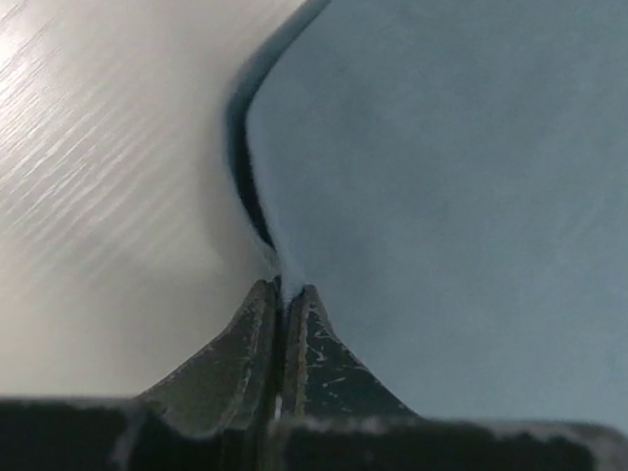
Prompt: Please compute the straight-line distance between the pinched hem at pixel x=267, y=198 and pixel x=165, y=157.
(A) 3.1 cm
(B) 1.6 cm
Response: (A) 3.1 cm

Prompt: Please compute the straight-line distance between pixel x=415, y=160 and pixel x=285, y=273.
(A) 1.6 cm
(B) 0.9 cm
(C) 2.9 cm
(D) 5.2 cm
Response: (D) 5.2 cm

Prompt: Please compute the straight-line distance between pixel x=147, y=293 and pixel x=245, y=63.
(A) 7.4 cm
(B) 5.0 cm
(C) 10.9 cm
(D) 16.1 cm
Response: (A) 7.4 cm

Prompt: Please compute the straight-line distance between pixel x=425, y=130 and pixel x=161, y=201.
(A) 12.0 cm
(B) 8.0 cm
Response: (B) 8.0 cm

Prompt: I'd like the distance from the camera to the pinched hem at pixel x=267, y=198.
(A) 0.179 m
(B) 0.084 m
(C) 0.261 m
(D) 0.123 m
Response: (A) 0.179 m

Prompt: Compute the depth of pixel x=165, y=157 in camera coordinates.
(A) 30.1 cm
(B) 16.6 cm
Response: (B) 16.6 cm

